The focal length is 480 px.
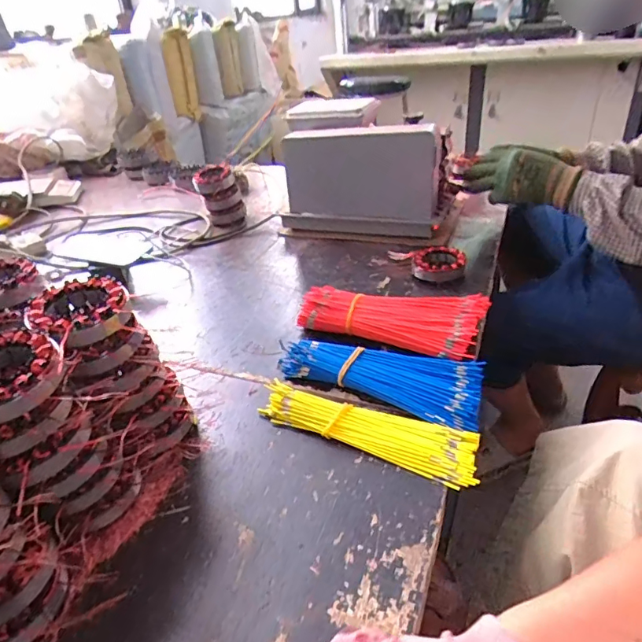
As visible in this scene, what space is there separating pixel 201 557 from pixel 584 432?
1.480ft

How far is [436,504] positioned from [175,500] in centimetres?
25.3

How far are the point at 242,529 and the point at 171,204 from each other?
0.942 meters

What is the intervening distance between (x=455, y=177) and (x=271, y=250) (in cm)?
38.4

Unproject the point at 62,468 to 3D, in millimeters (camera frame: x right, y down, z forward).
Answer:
(-214, 122, 399)

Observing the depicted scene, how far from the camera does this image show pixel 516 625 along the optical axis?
0.289 meters

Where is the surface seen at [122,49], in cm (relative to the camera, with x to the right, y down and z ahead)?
(-75.6, -103.1, 183.6)

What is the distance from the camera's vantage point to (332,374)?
0.583m

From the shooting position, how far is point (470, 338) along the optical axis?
23.50 inches

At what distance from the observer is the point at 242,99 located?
238.7 cm

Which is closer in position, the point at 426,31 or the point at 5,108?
the point at 5,108

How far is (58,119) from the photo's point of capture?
1492 mm

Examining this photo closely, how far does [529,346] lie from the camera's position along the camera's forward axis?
0.869m

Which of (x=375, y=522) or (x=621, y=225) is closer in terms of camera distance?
(x=375, y=522)

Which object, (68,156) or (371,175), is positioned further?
(68,156)

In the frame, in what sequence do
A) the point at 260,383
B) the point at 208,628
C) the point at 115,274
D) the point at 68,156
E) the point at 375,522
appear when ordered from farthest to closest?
the point at 68,156
the point at 115,274
the point at 260,383
the point at 375,522
the point at 208,628

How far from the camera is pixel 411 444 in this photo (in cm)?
49.2

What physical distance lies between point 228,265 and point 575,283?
61.3cm

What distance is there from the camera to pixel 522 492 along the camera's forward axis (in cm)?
60.7

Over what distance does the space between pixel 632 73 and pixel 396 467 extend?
259.1 centimetres

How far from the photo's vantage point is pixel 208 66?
2.229 metres

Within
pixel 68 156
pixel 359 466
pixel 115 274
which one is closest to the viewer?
pixel 359 466

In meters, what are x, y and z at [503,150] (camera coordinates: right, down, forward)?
(0.319, -0.298, 0.845)
